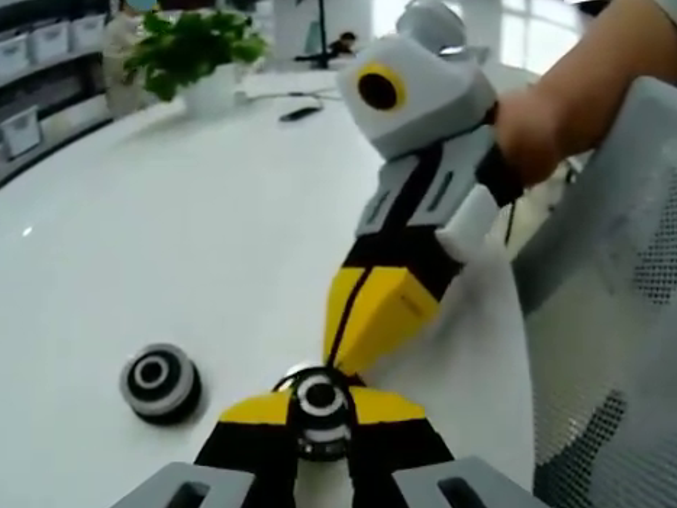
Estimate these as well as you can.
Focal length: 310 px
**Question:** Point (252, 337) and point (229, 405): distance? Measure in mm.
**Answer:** The distance is about 45 millimeters.

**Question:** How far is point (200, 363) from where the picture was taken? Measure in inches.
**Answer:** I'd say 6.1 inches.

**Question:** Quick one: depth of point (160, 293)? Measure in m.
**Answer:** Its depth is about 0.196 meters.

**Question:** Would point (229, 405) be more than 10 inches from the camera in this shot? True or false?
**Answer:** false

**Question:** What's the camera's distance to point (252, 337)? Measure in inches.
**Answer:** About 6.7 inches.

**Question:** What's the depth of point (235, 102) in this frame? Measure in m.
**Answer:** Around 0.742 meters.

